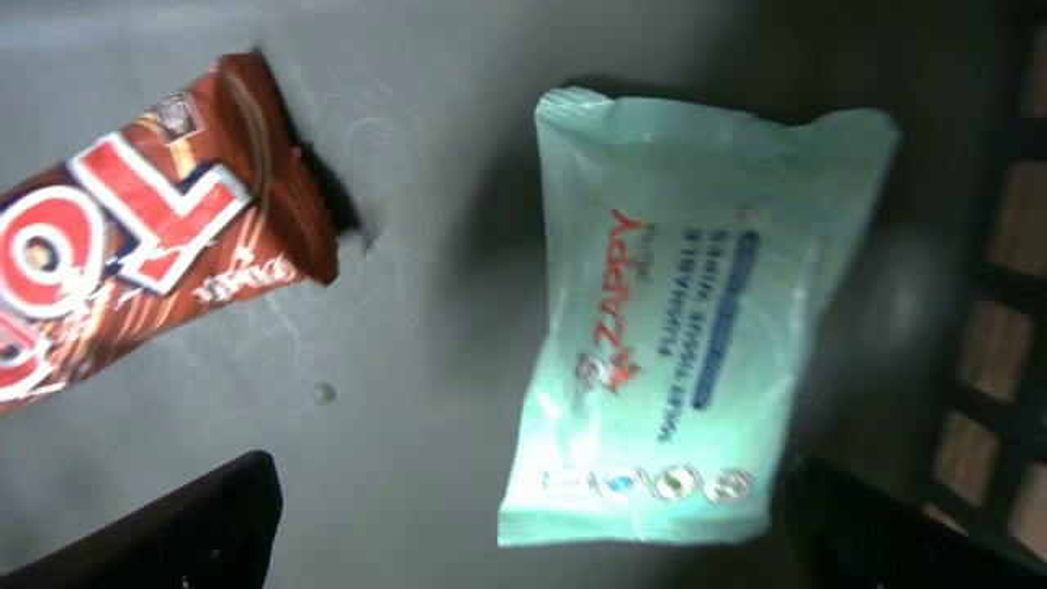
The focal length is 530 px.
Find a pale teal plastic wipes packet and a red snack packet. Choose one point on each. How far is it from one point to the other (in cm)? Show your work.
Pale teal plastic wipes packet: at (710, 202), depth ≈ 11.7 cm
Red snack packet: at (172, 223), depth ≈ 10.9 cm
Difference across the image ≈ 11.4 cm
Depth difference = 11.7 - 10.9 = 0.8 cm
Distance = √(difference across the image² + depth difference²) = √(11.4² + 0.8²) = 11.4 cm
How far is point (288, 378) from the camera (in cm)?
14.9
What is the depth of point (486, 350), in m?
0.149
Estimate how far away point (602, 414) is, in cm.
13.6
